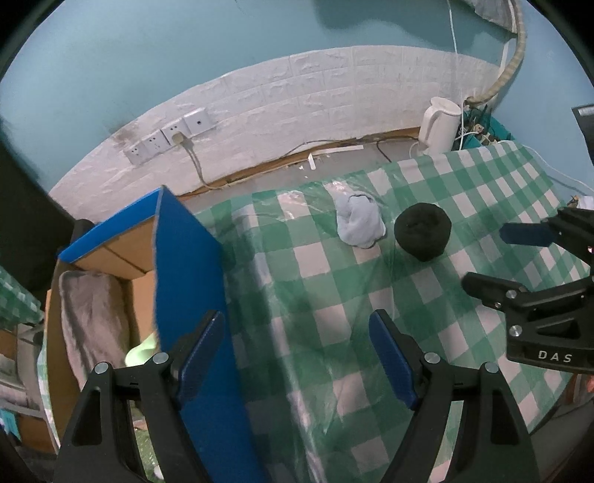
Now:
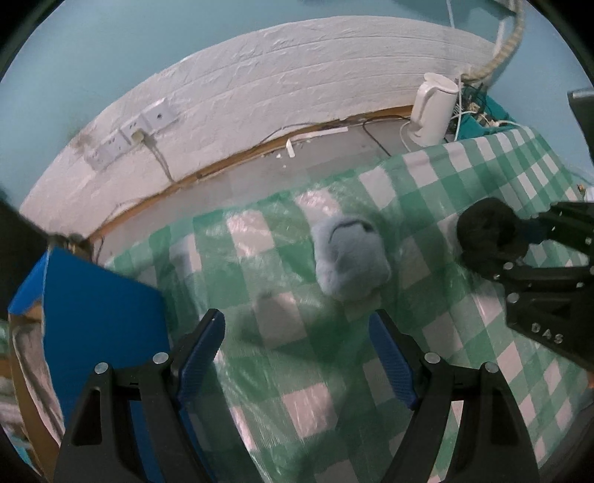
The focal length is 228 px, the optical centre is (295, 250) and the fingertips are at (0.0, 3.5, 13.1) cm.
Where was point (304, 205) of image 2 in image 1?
[330, 189]
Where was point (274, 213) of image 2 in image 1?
[311, 193]
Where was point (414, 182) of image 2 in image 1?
[406, 180]
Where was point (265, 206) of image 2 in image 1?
[304, 189]
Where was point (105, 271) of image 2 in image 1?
[190, 215]
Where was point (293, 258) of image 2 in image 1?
[322, 222]
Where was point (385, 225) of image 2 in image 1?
[384, 205]
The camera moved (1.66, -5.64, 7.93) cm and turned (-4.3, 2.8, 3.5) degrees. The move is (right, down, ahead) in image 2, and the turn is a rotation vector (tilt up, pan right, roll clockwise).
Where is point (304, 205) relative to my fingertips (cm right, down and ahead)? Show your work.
In image 1: (330, 189)
Lens distortion: too large to triangulate
Estimated depth ≈ 17.3 cm
Right of the camera = (x - centre x) · depth / focal length = (304 - 295) · 17.3 / 228 = 0.7 cm
Down from the camera = (y - centre y) · depth / focal length = (205 - 250) · 17.3 / 228 = -3.4 cm
From the fingertips = (right, down, depth) - fingertips = (0.7, -3.4, 17.3) - (0.0, 3.5, 13.1) = (0.7, -6.9, 4.2) cm
Would closing now pinch that exact spot? no
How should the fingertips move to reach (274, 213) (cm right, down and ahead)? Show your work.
In image 1: (311, 193)
Lens distortion: small
Corrected for the turn = (311, 193) rotated by (4.3, -2.8, -3.5) degrees = (296, 174)
Parallax in y = 174 - 213 = -39 px
Pixels from centre = 174 - 250 = -76 px
Depth = (focal length · move down - pixels from centre · move ahead) / parallax = (228 · (-5.64) - (-76) · 7.93) / (-39) = (-1285.92 - (-602.68)) / (-39) = -683.24 / (-39) = 17.5 cm
Right of the camera = (x - centre x) · depth / focal length = (274 - 295) · 17.5 / 228 = -1.6 cm
Down from the camera = (y - centre y) · depth / focal length = (213 - 250) · 17.5 / 228 = -2.8 cm
From the fingertips = (right, down, depth) - fingertips = (-1.6, -2.8, 17.5) - (0.0, 3.5, 13.1) = (-1.6, -6.3, 4.4) cm
Would closing now pinch that exact spot? no
